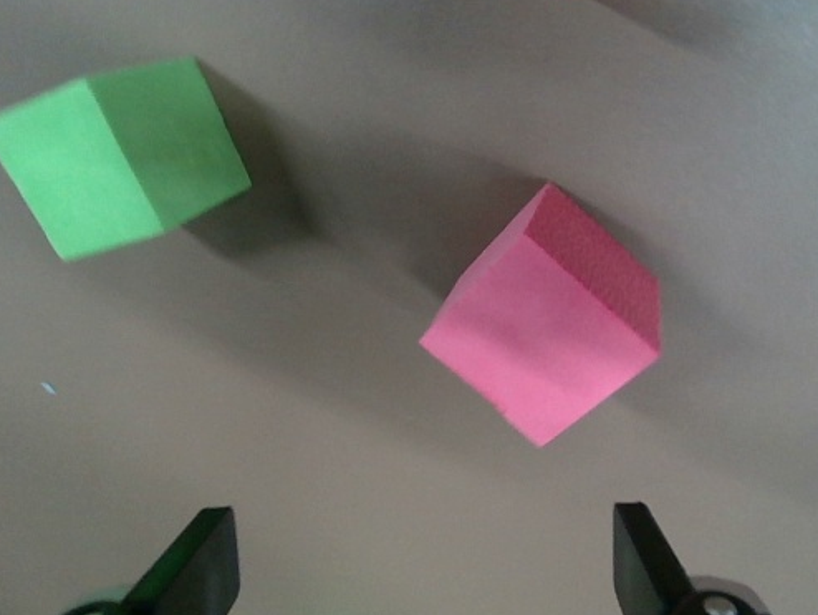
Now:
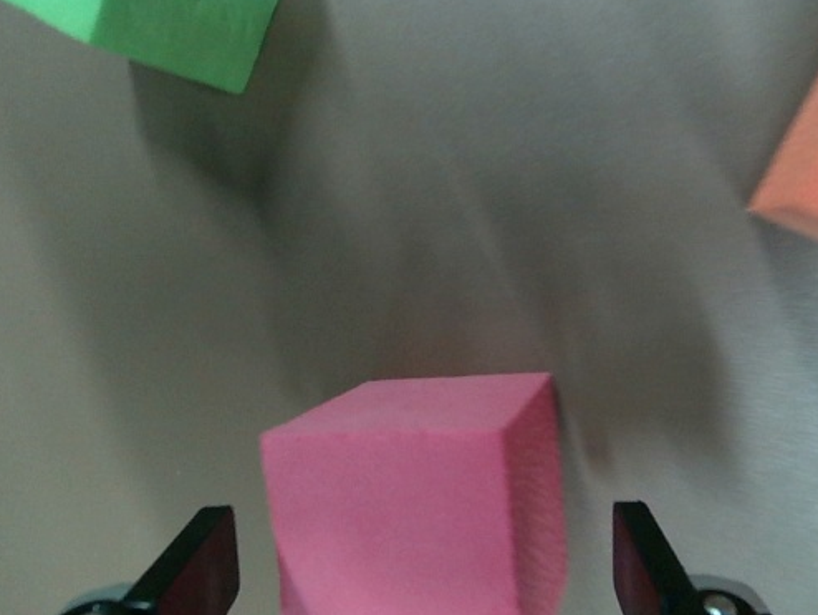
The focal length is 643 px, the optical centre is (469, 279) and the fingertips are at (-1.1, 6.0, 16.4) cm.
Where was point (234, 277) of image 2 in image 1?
[341, 286]
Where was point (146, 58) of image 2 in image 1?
[191, 214]
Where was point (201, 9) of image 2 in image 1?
[192, 160]
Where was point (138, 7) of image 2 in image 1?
[165, 190]
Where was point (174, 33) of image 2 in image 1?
[192, 186]
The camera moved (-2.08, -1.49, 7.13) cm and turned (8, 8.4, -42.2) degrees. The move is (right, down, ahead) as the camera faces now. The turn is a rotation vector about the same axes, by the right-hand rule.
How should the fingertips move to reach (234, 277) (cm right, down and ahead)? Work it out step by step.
In image 1: (341, 286)
Lens distortion: small
Without the rotation = (341, 286) rotated by (-8, -8.4, 42.2) degrees = (245, 244)
Parallax in y = 244 - 277 = -33 px
Pixels from centre = 244 - 279 = -35 px
Depth = (focal length * move down - pixels from centre * move ahead) / parallax = (643 * (-1.49) - (-35) * 7.13) / (-33) = (-958.07 - (-249.55)) / (-33) = -708.52 / (-33) = 21.5 cm
Right of the camera = (x - centre x) * depth / focal length = (234 - 469) * 21.5 / 643 = -7.9 cm
Down from the camera = (y - centre y) * depth / focal length = (277 - 279) * 21.5 / 643 = -0.1 cm
Offset = (right, down, depth) - fingertips = (-7.9, -0.1, 21.5) - (-1.1, 6.0, 16.4) = (-6.8, -6.1, 5.1) cm
Would the fingertips close on that exact spot? no
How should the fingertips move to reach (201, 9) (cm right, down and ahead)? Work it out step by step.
In image 1: (192, 160)
Lens distortion: small
Without the rotation = (192, 160) rotated by (-8, -8.4, 42.2) degrees = (222, 47)
Parallax in y = 47 - 9 = 38 px
Pixels from centre = 47 - 279 = -232 px
Depth = (focal length * move down - pixels from centre * move ahead) / parallax = (643 * (-1.49) - (-232) * 7.13) / 38 = (-958.07 - (-1654.16)) / 38 = 696.09 / 38 = 18.3 cm
Right of the camera = (x - centre x) * depth / focal length = (201 - 469) * 18.3 / 643 = -7.6 cm
Down from the camera = (y - centre y) * depth / focal length = (9 - 279) * 18.3 / 643 = -7.7 cm
Offset = (right, down, depth) - fingertips = (-7.6, -7.7, 18.3) - (-1.1, 6.0, 16.4) = (-6.5, -13.7, 1.9) cm
Would the fingertips close on that exact spot? no
